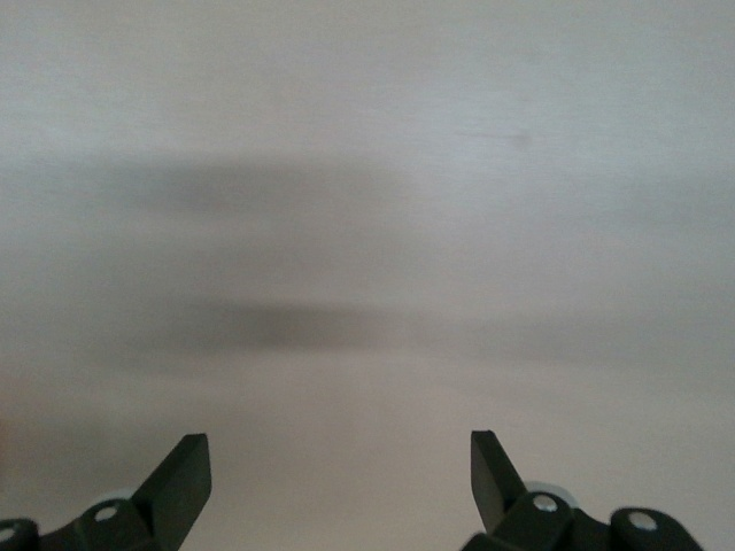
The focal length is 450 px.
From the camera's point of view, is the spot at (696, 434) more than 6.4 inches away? yes
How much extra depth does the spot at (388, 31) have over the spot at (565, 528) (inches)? Something like 6.2 inches.
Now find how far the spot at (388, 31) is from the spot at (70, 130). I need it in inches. They're about 7.8 inches apart.
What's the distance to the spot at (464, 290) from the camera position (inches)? Estimated at 11.4 inches.
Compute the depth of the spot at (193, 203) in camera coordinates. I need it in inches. About 10.9 inches.
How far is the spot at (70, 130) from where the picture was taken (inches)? It's about 10.4 inches away.
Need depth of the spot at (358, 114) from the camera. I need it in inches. It's roughly 10.4 inches from the lens.
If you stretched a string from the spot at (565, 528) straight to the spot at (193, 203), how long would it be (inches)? Approximately 10.1 inches.
